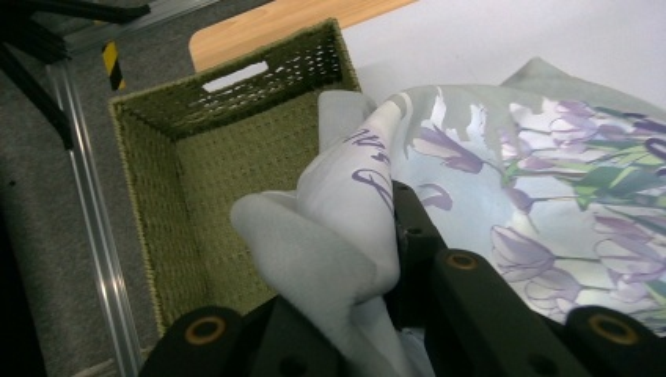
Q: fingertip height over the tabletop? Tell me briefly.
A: The tool tip's height over the tabletop is 0.324 meters.
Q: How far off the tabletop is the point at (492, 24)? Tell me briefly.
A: The point at (492, 24) is 0.000 meters above the tabletop.
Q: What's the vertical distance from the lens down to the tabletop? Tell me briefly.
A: The lens's height over the tabletop is 0.438 meters.
